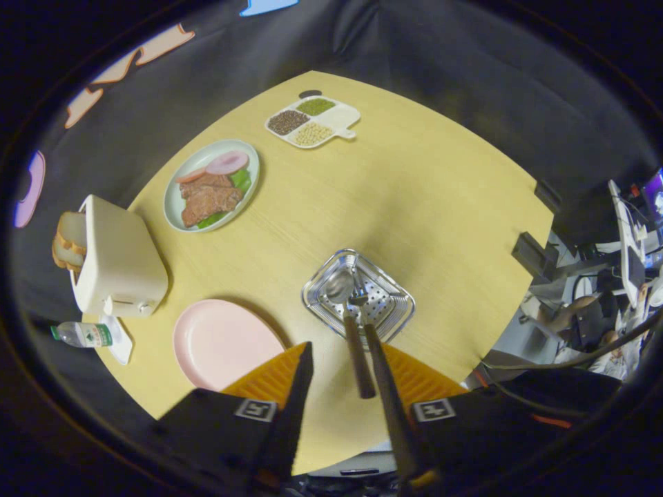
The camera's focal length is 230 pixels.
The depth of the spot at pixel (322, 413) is 10.0 inches.
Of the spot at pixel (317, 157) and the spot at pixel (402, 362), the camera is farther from the spot at pixel (317, 157).
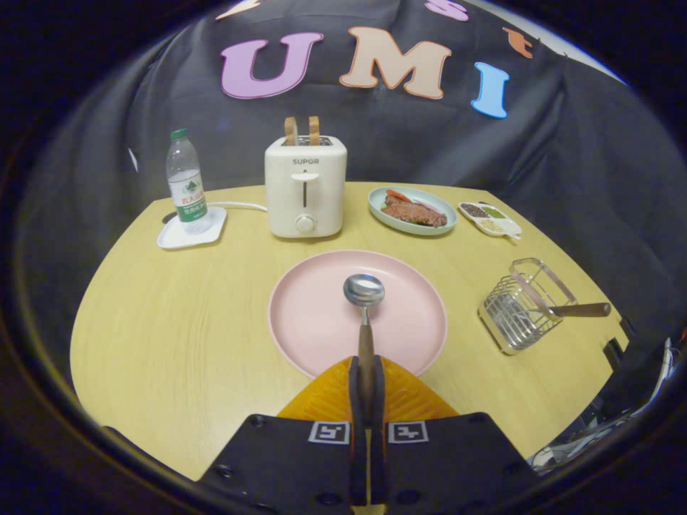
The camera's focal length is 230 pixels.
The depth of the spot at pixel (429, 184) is 26.7 inches.
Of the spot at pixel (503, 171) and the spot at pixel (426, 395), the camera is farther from the spot at pixel (503, 171).
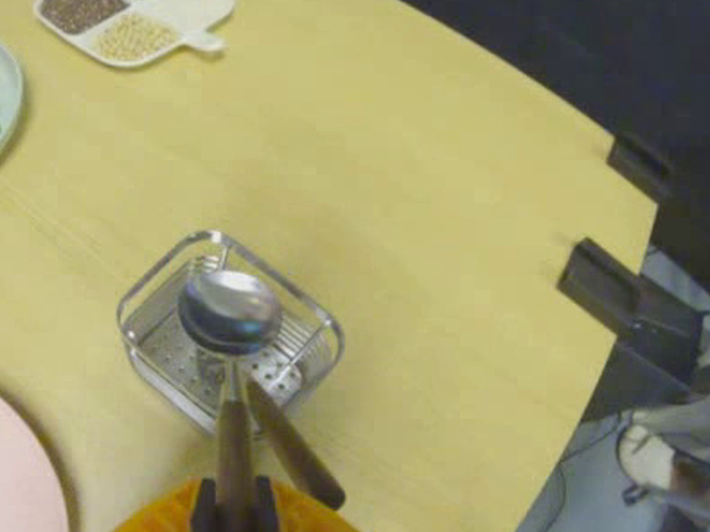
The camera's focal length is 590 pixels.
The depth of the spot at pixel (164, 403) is 13.0 inches.
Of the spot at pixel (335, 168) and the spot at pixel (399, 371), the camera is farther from the spot at pixel (335, 168).
